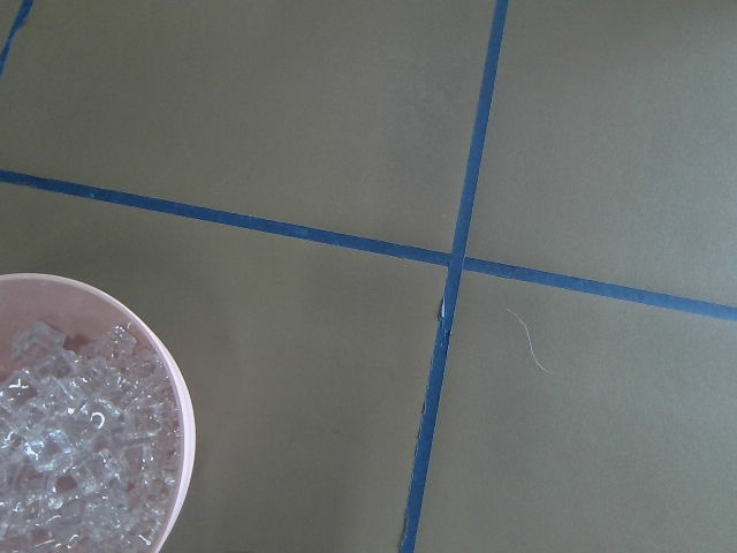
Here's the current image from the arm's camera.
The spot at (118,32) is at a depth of 45 cm.
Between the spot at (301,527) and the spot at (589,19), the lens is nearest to the spot at (301,527).
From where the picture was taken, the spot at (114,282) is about 40 cm away.
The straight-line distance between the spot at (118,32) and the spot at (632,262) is 46 cm.
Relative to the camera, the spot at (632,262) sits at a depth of 40 cm.
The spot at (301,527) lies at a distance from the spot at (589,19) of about 46 cm.
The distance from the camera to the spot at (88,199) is 42 cm.
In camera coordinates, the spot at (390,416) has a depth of 38 cm.
